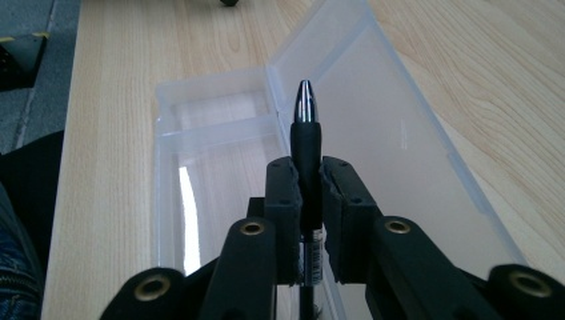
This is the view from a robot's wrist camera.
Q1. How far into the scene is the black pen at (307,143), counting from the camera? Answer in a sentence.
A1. The range from the camera to the black pen at (307,143) is 9.6 cm.

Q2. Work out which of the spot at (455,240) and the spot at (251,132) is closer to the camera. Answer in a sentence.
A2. Of the two, the spot at (455,240) and the spot at (251,132), the one nearest the camera is the spot at (455,240).

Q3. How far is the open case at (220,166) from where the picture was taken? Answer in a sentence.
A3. From the lens, the open case at (220,166) is about 17.5 cm away.

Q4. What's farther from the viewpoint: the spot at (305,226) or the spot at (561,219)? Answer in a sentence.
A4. Between the spot at (305,226) and the spot at (561,219), the one lying at greater depth is the spot at (561,219).

